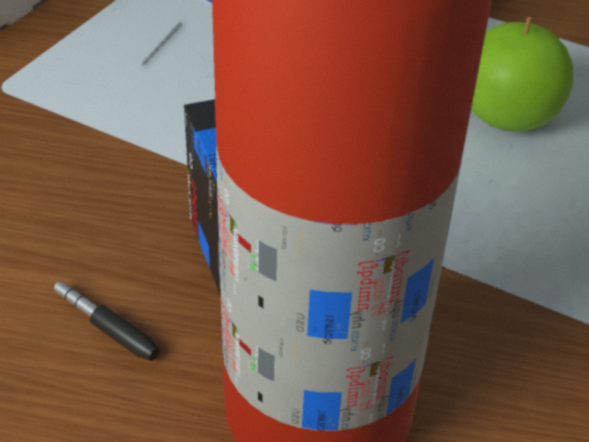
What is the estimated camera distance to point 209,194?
47.4 cm

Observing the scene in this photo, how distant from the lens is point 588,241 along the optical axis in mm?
541

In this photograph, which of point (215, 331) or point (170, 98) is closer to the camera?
point (215, 331)

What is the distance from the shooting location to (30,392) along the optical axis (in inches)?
17.96

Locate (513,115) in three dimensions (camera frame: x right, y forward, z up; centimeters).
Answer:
(13.0, 58.0, 6.2)

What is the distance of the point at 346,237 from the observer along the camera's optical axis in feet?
1.06

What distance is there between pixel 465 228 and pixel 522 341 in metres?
0.08

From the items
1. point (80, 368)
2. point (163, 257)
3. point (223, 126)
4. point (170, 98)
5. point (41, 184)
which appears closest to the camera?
point (223, 126)

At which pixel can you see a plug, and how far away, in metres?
[111, 324], 0.474 metres

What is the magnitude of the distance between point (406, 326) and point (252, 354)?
61mm

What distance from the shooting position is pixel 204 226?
0.51 meters

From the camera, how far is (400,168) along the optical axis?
1.009 feet

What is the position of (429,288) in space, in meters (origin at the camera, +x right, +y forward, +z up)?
(0.051, 0.367, -0.025)

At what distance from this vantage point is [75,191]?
1.837ft

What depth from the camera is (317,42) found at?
0.27 m

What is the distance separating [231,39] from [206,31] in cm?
40.1

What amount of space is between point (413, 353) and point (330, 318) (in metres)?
0.05

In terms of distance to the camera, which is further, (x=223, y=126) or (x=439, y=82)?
(x=223, y=126)
